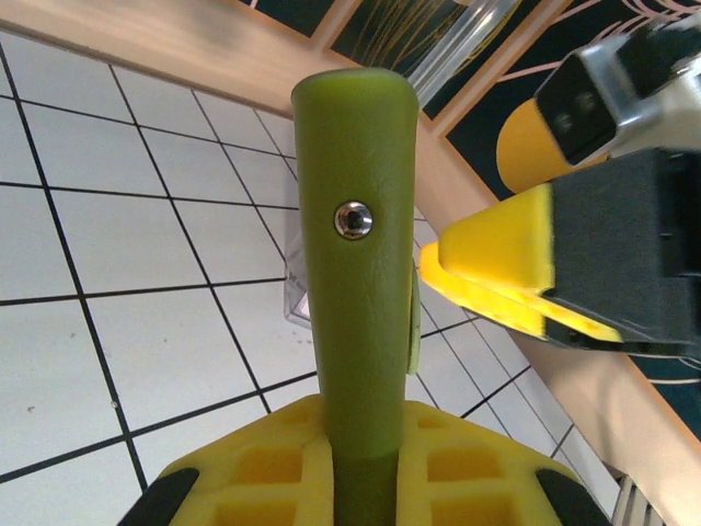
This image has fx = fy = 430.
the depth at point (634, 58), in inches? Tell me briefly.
The z-distance from the camera to point (634, 58) is 6.6 in.
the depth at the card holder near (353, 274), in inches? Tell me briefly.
The z-distance from the camera to the card holder near (353, 274) is 2.5 in.
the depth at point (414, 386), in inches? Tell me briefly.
The z-distance from the camera to point (414, 386) is 18.0 in.
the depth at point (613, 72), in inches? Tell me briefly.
The z-distance from the camera to point (613, 72) is 6.8 in.
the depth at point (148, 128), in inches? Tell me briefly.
The z-distance from the camera to point (148, 128) is 17.6 in.
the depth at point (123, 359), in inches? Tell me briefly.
The z-distance from the camera to point (123, 359) is 11.0 in.
